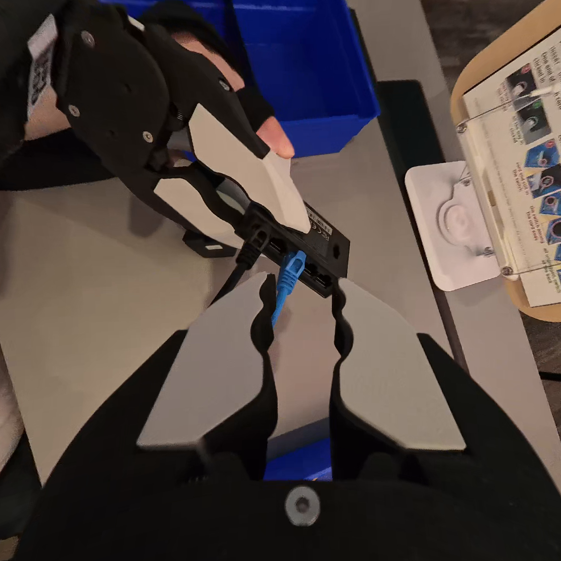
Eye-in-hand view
Query: The point at <188, 209> — depth? No need to be exact. Answer in a sentence.
Result: It's 21 centimetres away.
Query: From where this photo was taken, how far away is the point at <493, 100>? No need to be exact. Tell me briefly.
Result: Roughly 35 centimetres from the viewpoint.
Query: Which of the point at <242, 441> and the point at <32, 371> is at the greater distance from the camera? Answer in a sentence.
Result: That's the point at <32, 371>.
Query: which is nearer, the point at <280, 408> or the point at <346, 324>
Answer in a sentence.
Result: It looks like the point at <346, 324> is nearer.
